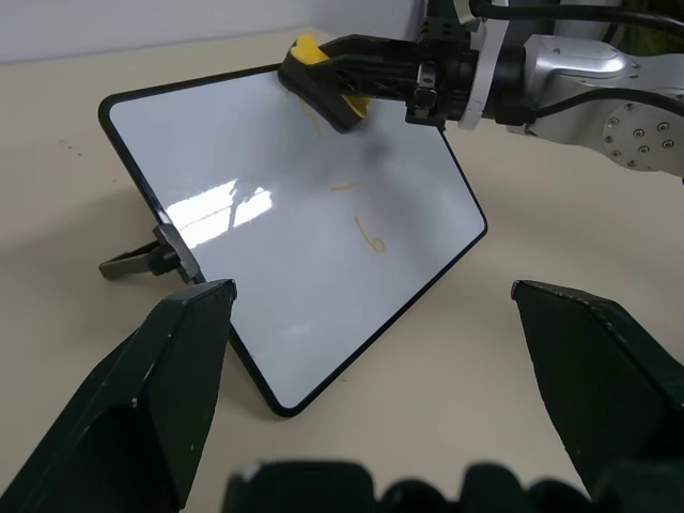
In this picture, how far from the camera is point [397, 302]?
about 0.305 metres

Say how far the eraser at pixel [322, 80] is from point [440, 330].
about 0.190 metres

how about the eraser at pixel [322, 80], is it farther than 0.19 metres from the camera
yes

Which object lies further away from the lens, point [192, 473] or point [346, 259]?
point [346, 259]

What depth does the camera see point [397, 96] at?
about 0.271 metres

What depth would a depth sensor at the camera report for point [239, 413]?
about 0.234 metres

